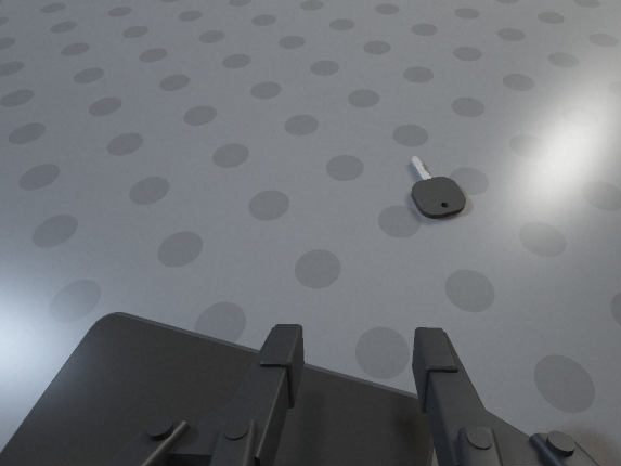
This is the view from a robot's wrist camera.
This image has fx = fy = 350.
Q: If I want the fingers aimed exactly at the phone located at (x=191, y=375), how do I shift them without going forward?
A. 7 cm right and 3 cm up
B. 7 cm right and 3 cm down
C. 7 cm left and 3 cm up
D. 7 cm left and 3 cm down
A: D.
Q: What's the remaining forward stroke to the key located at (x=436, y=194)?
A. 23 cm
B. 5 cm
C. 11 cm
D. 49 cm
A: C.
Q: fingertips—the point at (x=443, y=64) distance?
A. 26 cm
B. 12 cm
A: A.
